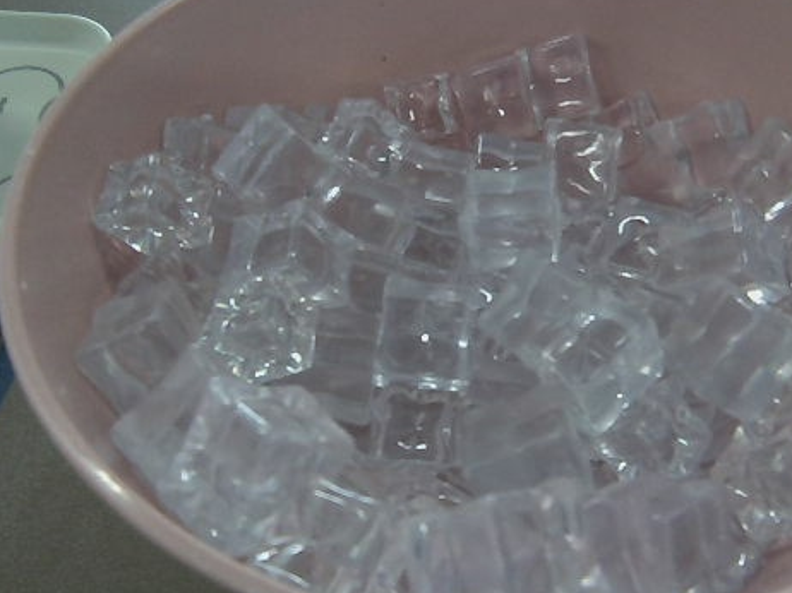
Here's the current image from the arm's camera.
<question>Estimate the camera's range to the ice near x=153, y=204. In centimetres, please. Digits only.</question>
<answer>19</answer>
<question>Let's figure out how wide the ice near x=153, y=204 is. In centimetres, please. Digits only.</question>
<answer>3</answer>
